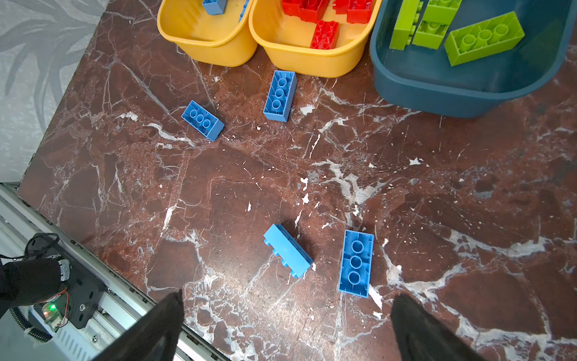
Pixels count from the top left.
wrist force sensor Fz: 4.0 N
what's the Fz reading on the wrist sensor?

4.0 N

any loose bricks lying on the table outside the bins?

Yes, there are loose bricks on the table.

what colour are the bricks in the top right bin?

They are green.

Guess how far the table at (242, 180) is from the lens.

319 mm.

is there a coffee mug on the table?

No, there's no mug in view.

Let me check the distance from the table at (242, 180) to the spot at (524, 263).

337 mm.

